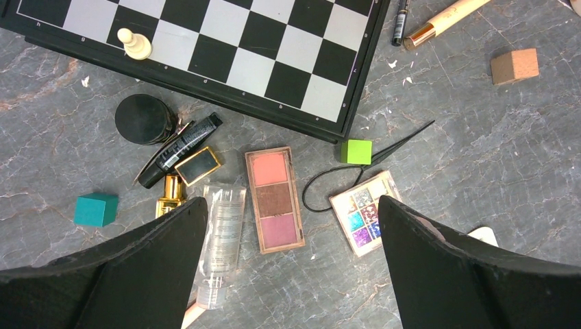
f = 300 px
the pink three-pan palette located at <274, 199> camera distance	12in
camera-nearest of the spot at <232, 301> and the spot at <129, 244>	the spot at <129, 244>
the green cube located at <356, 151> z-depth	12in
distance camera to the black-and-grey chessboard located at <226, 48>	10in
